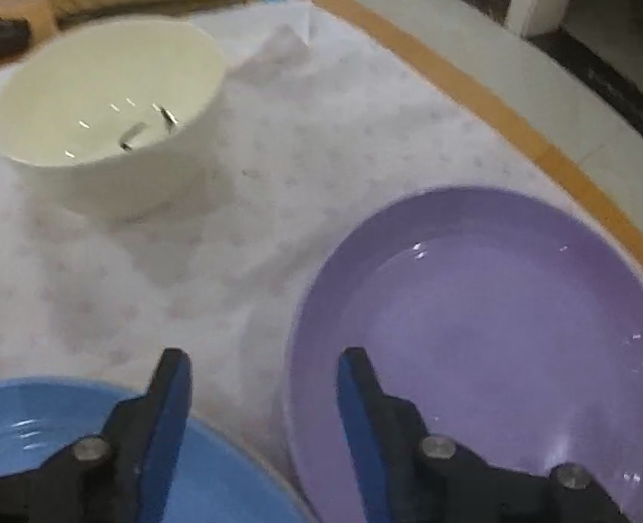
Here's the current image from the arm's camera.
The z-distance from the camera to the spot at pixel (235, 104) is 27.3 centimeters.
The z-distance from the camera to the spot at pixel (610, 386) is 19.9 centimeters.
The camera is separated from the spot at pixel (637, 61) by 140.7 centimeters.
